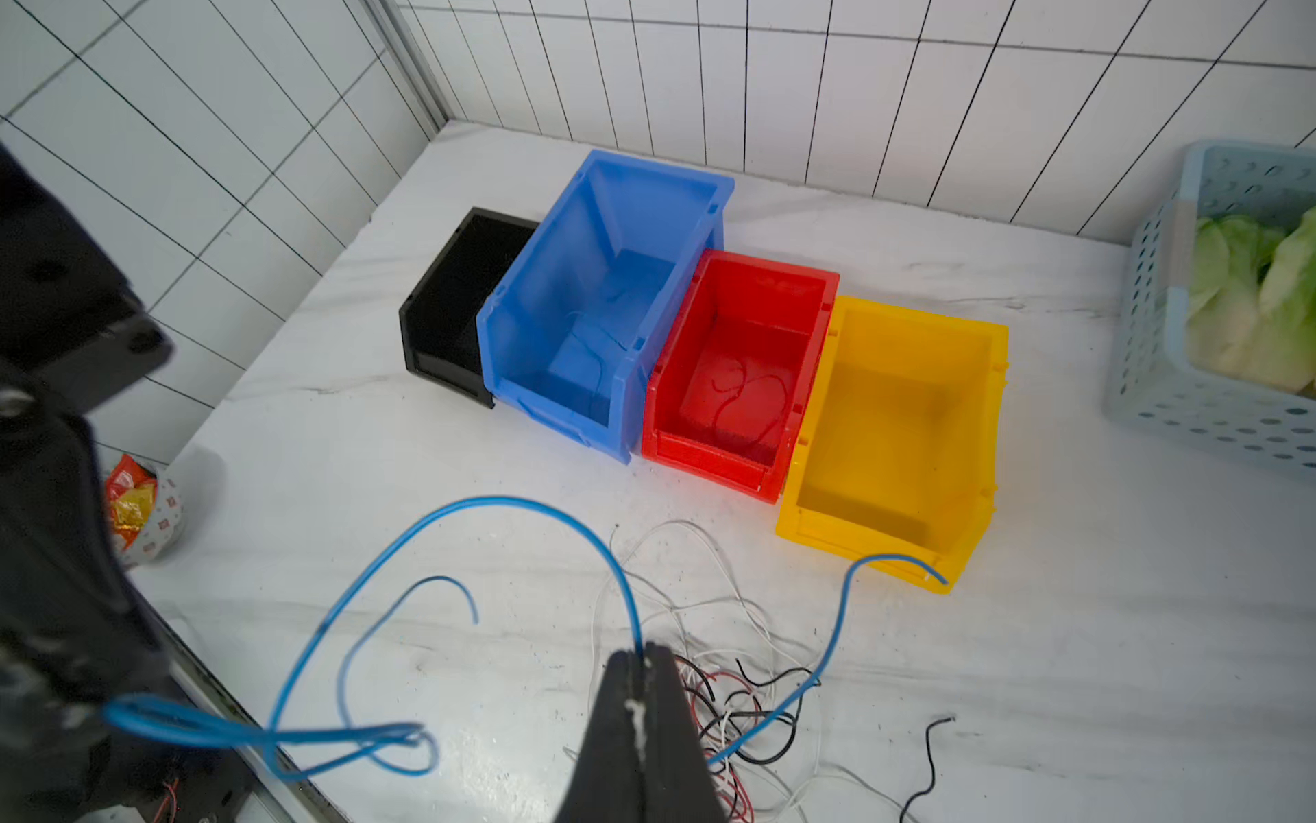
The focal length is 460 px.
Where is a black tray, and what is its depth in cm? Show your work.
Pixel: (441, 344)
Edge pixels: (440, 384), (483, 209)
Apparent size = √((483 - 440)² + (384 - 209)²) = 180 px
True size ≈ 18.6 cm
Depth = focal length × true size / apparent size = 460 × 18.6 / 180 = 47.5 cm
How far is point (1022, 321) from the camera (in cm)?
41.3
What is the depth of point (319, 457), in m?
0.52
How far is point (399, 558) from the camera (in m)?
0.44
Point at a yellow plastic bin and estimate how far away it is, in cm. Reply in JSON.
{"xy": [893, 461], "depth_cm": 38.7}
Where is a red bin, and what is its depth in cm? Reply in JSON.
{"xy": [737, 364], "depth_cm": 45.1}
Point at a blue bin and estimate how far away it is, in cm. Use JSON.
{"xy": [573, 321], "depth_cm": 50.7}
